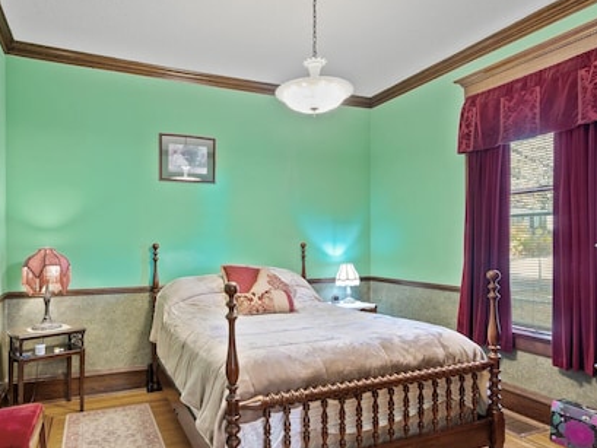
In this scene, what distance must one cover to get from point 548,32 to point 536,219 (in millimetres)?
1360

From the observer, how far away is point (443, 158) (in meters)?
4.17

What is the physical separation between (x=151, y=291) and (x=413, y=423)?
250cm

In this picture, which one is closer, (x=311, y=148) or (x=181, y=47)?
(x=181, y=47)

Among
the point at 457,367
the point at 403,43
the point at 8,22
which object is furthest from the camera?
the point at 403,43

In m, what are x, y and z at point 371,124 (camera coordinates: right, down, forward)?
(0.81, -1.15, 5.08)

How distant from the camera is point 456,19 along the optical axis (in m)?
3.43

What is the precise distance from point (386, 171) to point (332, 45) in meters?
1.63

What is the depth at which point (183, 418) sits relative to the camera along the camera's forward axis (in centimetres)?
246

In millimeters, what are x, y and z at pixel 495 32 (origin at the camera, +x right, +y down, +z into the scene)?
(1545, -1524, 3660)

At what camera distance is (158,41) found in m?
3.40

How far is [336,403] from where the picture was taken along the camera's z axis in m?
2.01

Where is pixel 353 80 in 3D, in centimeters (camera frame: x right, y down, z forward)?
(54, -147, 450)

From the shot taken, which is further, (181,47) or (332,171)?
(332,171)

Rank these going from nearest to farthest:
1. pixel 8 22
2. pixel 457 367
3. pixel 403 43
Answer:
pixel 457 367, pixel 8 22, pixel 403 43

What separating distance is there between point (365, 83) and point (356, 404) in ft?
11.6

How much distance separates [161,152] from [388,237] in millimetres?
2599

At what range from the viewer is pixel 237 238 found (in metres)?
4.16

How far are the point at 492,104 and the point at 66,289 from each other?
3.75 m

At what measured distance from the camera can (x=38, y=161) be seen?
3.32 meters

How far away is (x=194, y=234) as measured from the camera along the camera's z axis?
3951 millimetres

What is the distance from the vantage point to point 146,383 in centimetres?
356

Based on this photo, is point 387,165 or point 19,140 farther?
point 387,165
